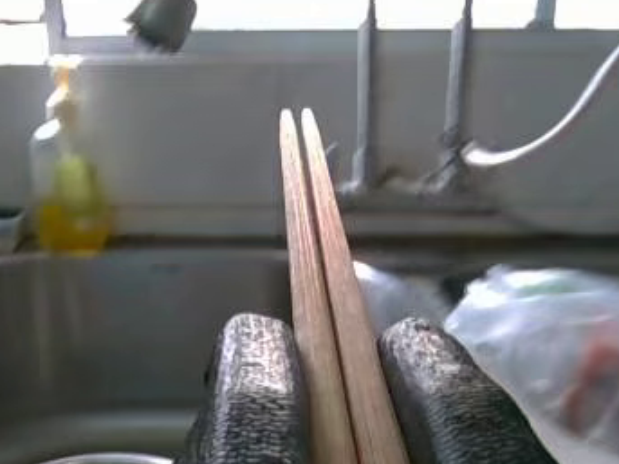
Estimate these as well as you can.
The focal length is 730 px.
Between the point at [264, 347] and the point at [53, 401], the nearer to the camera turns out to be the point at [264, 347].
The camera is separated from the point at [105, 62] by 753 mm.
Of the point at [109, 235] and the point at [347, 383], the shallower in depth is the point at [347, 383].
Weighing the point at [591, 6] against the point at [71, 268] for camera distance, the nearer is the point at [71, 268].
